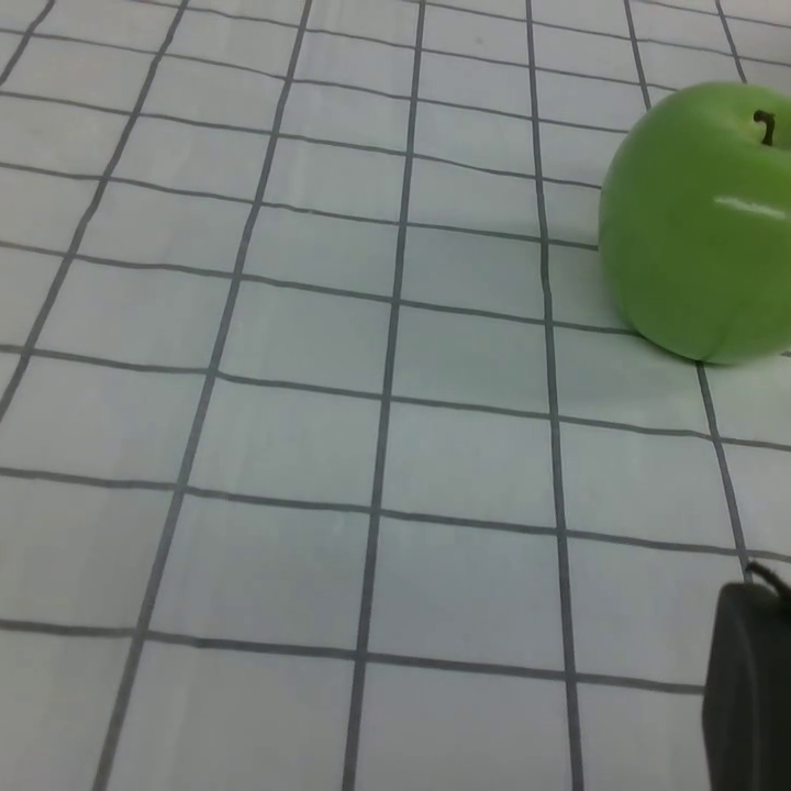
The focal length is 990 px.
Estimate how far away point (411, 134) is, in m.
0.37
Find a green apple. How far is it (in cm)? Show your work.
Pixel: (742, 185)
Endpoints: (687, 357), (785, 96)
Size in pixels = √((785 − 687)² + (357 − 96)²) = 279 px
True size ≈ 7.8 cm
Distance = focal length × true size / size in pixels = 990 × 7.8 / 279 = 27.7 cm
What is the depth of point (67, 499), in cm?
24.0
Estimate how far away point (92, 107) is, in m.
0.35
